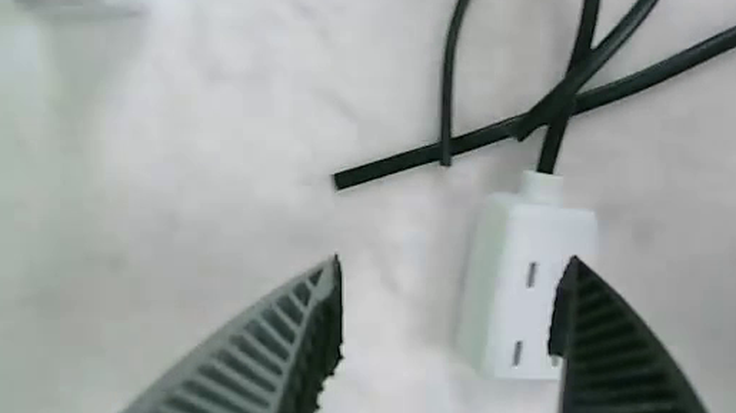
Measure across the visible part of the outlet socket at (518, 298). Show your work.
True span: about 5.9 cm
Edge pixels: (497, 378), (553, 175)
Span in pixels = sqrt((553 - 497)^2 + (378 - 175)^2) = 211 px
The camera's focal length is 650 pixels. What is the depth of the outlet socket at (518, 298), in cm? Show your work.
Distance = focal length * true span / span in pixels = 650 * 5.9 / 211 = 18.2 cm
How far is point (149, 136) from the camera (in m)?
0.180
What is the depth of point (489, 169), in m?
0.173
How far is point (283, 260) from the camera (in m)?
0.184
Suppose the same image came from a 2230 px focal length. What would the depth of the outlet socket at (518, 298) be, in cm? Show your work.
Distance = focal length * true span / span in pixels = 2230 * 5.9 / 211 = 62.4 cm
